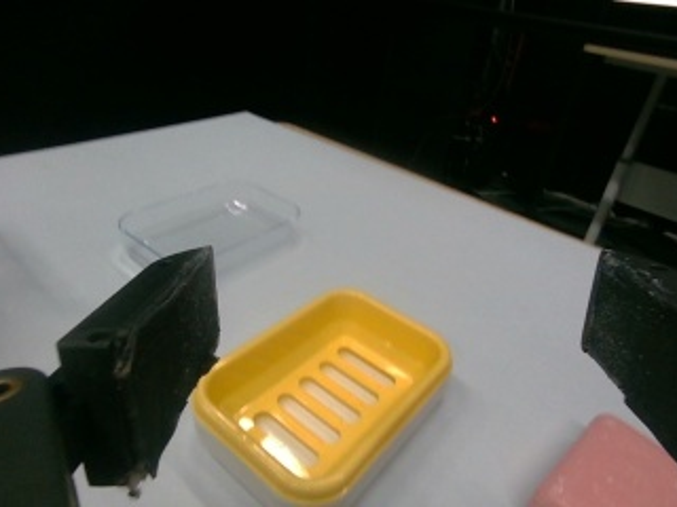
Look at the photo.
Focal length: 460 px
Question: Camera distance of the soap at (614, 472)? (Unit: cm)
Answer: 21.2 centimeters

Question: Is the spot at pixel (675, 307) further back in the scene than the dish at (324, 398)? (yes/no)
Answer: no

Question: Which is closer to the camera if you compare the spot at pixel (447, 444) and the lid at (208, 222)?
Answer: the spot at pixel (447, 444)

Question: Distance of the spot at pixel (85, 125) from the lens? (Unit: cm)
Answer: 105.0 centimeters

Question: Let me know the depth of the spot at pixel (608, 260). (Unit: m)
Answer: 0.083 meters

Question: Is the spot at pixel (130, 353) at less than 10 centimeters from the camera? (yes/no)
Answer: yes

